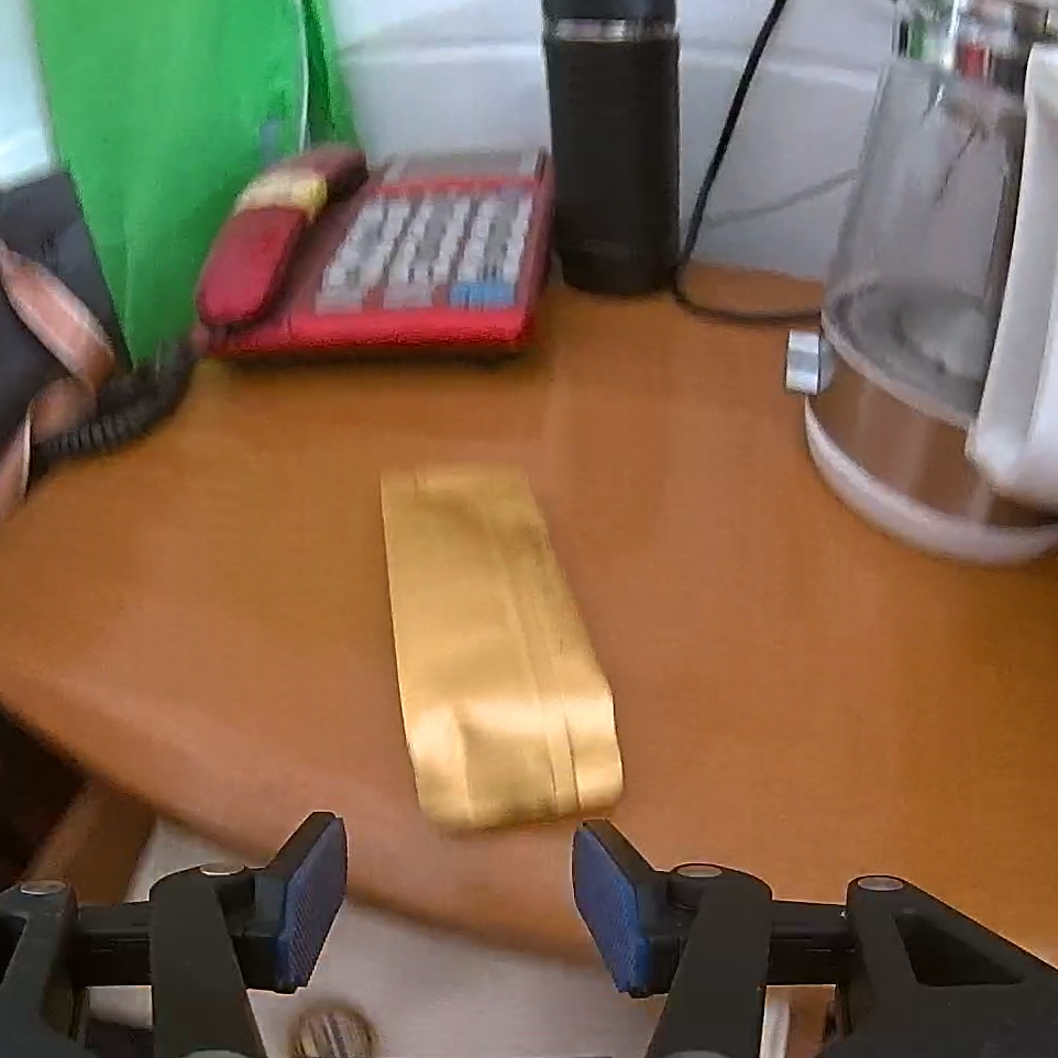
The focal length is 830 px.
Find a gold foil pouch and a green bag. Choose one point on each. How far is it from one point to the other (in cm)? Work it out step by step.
Gold foil pouch: pixel (493, 635), depth ≈ 23.1 cm
Green bag: pixel (168, 85), depth ≈ 44.3 cm
Offset in the image plane ≈ 42.3 cm
Depth offset = 44.3 - 23.1 = 21.2 cm
Total distance = sqrt(offset in the image plane^2 + depth offset^2) = sqrt(42.3^2 + 21.2^2) = 47.3 cm
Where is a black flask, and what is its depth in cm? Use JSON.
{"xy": [610, 123], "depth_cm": 35.0}
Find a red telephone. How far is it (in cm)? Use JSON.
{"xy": [399, 255], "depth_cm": 38.0}
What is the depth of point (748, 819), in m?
0.213
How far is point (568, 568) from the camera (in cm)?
28.3
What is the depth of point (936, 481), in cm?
24.7
